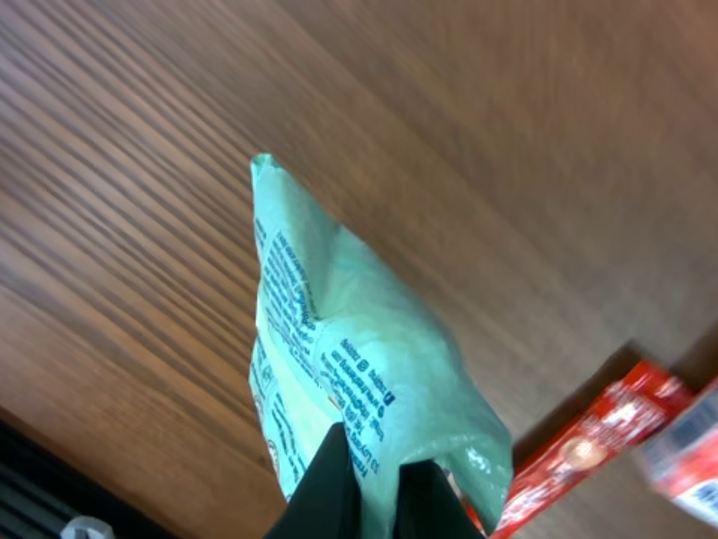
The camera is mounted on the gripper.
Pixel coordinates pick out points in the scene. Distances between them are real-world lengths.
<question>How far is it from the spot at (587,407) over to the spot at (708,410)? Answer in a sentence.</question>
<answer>Going straight from the spot at (587,407) to the spot at (708,410) covers 2 inches.</answer>
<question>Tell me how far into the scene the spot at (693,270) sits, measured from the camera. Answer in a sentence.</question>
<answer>In this image, the depth of the spot at (693,270) is roughly 8 inches.</answer>
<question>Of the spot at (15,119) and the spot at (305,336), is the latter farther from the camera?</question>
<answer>No</answer>
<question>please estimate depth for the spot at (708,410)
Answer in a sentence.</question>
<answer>The estimated depth of the spot at (708,410) from the camera is 8 inches.</answer>
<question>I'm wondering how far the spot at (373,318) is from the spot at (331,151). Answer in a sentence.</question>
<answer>The spot at (331,151) and the spot at (373,318) sit about 5 inches from each other.</answer>
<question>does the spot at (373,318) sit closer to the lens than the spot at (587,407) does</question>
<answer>Yes</answer>
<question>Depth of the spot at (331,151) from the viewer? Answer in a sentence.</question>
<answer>In this image, the depth of the spot at (331,151) is roughly 8 inches.</answer>
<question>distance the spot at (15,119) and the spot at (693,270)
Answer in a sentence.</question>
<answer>The 3D distance between the spot at (15,119) and the spot at (693,270) comes to 12 inches.</answer>
